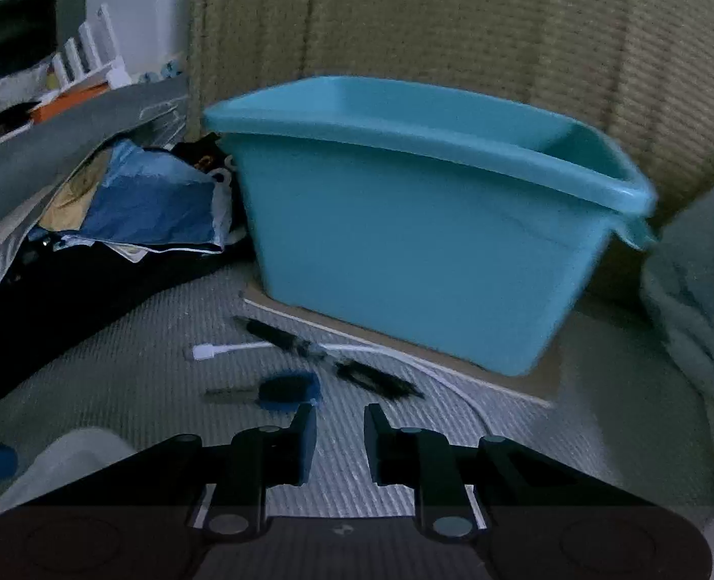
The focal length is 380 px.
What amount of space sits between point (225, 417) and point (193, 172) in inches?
10.06

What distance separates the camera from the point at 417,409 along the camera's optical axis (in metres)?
0.22

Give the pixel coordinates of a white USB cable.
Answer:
(202, 351)

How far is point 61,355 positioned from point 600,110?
1.706ft

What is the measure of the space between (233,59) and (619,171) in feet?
1.46

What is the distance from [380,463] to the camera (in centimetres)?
8.6

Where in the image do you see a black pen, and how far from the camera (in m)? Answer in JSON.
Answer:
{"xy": [278, 337], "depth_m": 0.257}

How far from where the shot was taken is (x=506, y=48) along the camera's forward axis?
0.960 ft

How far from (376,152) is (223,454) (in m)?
0.15

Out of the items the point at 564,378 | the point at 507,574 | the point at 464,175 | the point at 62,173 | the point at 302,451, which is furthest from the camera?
the point at 62,173

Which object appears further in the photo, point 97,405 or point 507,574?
point 97,405

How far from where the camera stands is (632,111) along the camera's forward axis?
0.868 ft

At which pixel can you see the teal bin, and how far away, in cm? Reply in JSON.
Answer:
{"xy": [415, 250], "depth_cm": 20.7}

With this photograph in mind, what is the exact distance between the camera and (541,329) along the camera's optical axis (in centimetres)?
20.6

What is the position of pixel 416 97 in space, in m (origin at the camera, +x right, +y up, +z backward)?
(0.053, 0.170, -0.300)

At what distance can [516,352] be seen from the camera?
0.736 ft

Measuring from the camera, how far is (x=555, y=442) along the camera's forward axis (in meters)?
0.20

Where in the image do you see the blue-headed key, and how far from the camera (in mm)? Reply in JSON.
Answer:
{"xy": [288, 391], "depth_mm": 217}

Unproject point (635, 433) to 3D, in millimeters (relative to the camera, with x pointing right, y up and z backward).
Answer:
(195, -92, -195)

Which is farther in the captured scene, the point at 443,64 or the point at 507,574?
the point at 443,64

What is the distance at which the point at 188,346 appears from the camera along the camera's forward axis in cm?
24.8
